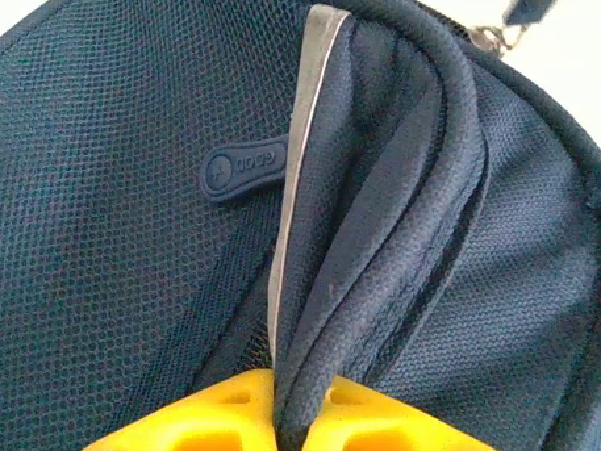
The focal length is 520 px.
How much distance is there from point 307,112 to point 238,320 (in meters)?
0.049

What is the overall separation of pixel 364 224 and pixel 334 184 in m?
0.016

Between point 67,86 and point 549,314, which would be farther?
point 67,86

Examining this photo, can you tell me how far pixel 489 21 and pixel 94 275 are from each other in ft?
1.170

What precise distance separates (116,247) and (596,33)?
1.452 feet

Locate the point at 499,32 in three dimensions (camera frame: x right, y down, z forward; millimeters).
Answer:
(146, -142, 379)

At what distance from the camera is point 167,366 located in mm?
119

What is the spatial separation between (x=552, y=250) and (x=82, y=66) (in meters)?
0.137

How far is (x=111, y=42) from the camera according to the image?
15.0 centimetres

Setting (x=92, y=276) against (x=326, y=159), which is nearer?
(x=326, y=159)

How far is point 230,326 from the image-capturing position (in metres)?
0.118

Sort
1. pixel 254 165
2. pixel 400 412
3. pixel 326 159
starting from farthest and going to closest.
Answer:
pixel 254 165 → pixel 326 159 → pixel 400 412

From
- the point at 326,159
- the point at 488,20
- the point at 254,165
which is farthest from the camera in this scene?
the point at 488,20

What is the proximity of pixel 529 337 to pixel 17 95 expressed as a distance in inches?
5.94

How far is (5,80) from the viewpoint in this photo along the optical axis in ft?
0.494

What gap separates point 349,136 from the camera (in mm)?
99

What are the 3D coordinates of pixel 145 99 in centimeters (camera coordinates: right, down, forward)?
(-4.4, -3.6, 14.4)

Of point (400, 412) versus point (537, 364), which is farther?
point (537, 364)

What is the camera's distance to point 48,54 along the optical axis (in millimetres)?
151

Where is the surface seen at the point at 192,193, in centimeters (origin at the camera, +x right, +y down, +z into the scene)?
(-2.8, -0.8, 13.3)

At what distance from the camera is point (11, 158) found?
141 mm

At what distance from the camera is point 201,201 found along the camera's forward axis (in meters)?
0.132

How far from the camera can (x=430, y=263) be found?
108 mm
